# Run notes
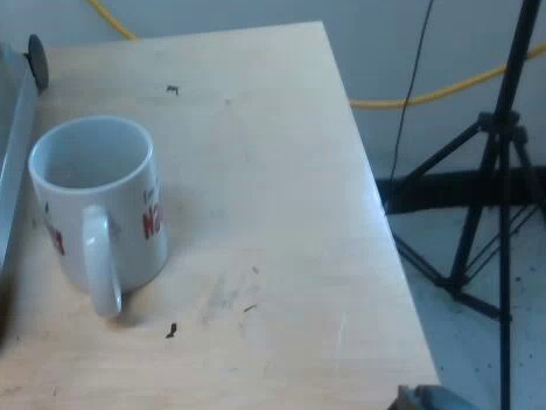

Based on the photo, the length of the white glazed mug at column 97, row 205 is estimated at 134 millimeters.
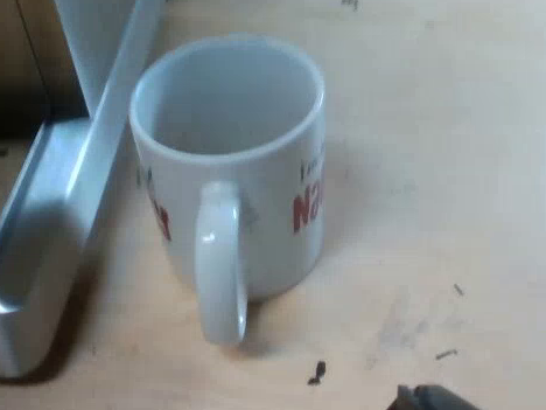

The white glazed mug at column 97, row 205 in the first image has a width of 76 millimeters.
